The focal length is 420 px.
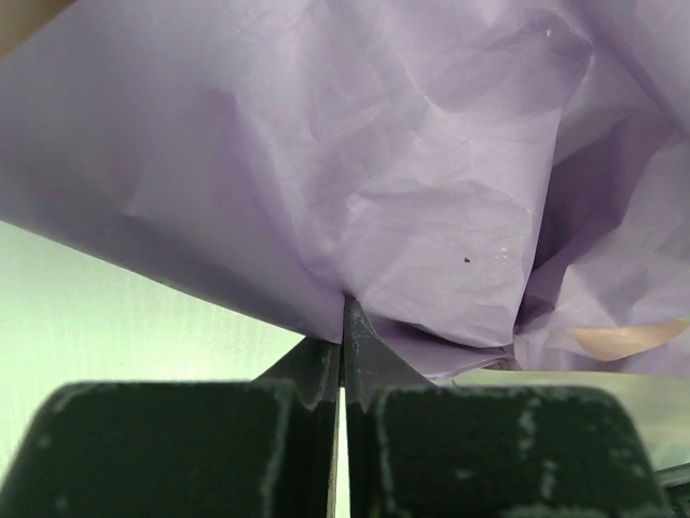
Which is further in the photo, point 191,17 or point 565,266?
point 565,266

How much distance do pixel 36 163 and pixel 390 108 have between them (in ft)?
0.333

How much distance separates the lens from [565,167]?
14.0 cm

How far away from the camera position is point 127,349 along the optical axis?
16.9 cm

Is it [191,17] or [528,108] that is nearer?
[191,17]

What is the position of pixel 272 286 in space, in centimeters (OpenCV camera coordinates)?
(-2.5, 0.5, 13.5)

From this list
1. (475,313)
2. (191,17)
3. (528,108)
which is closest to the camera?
(191,17)

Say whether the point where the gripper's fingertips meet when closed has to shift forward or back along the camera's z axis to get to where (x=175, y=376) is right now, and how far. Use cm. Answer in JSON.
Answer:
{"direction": "forward", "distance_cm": 3.2}

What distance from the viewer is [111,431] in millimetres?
32

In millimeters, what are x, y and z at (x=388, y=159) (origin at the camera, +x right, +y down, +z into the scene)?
(12, -35, 130)

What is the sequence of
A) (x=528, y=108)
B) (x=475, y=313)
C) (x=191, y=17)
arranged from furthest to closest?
(x=475, y=313) > (x=528, y=108) > (x=191, y=17)

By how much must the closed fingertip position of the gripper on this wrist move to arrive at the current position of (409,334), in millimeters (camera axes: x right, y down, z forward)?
(23, 5, 5)

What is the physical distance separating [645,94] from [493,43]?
5.0cm

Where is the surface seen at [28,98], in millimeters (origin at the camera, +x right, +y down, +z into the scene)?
(-84, -46, 107)

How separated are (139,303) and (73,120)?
74 mm

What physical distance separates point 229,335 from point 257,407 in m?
0.157

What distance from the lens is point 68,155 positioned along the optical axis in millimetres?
116

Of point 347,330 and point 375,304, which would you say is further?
point 375,304

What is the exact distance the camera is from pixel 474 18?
0.114m

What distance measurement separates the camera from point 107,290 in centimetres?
15.7

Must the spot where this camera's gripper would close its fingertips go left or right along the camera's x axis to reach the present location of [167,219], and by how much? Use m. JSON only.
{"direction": "left", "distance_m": 0.054}

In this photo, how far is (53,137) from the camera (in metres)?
0.113

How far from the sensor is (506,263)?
0.142m

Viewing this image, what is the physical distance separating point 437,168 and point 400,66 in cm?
3.2

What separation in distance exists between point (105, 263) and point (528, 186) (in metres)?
0.150

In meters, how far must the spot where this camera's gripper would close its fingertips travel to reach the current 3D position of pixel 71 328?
0.104

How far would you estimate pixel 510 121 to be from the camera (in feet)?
0.423
